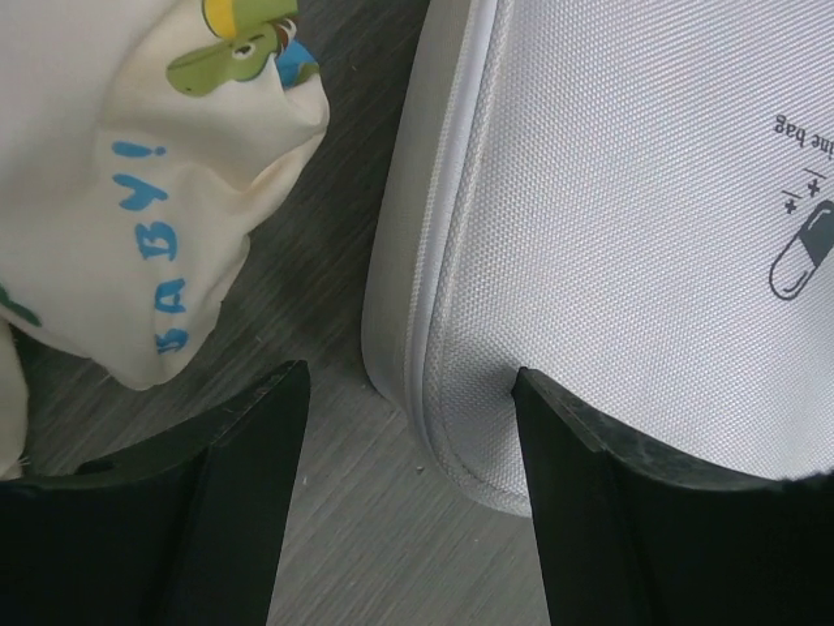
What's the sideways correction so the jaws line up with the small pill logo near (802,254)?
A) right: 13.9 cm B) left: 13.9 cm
A
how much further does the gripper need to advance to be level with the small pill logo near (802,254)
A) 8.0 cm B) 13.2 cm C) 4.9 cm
C
